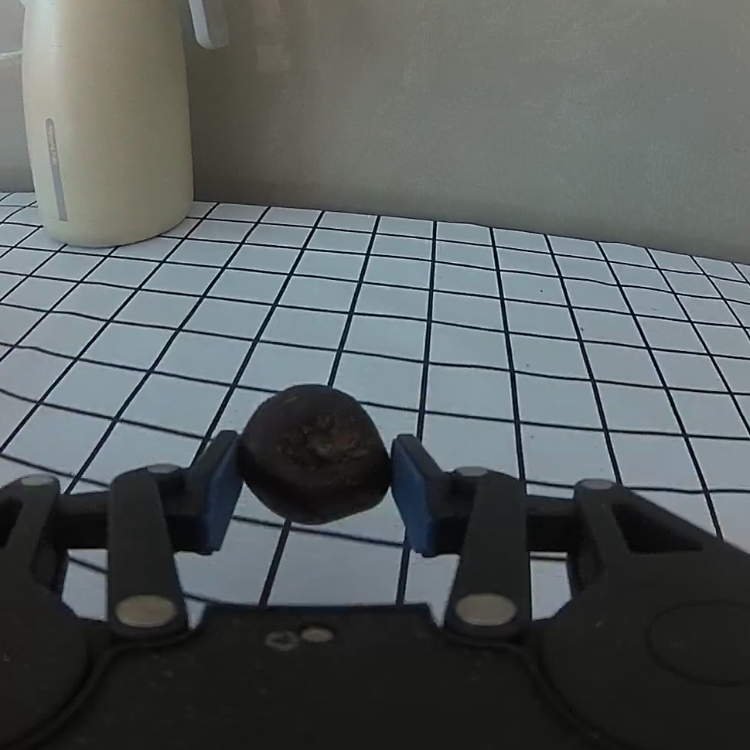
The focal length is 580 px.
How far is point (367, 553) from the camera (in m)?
0.206
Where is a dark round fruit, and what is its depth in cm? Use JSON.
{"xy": [313, 456], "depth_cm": 12.6}
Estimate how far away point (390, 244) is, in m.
0.436
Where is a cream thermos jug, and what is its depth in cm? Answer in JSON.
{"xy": [107, 118], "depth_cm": 37.7}
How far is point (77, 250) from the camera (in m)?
0.423
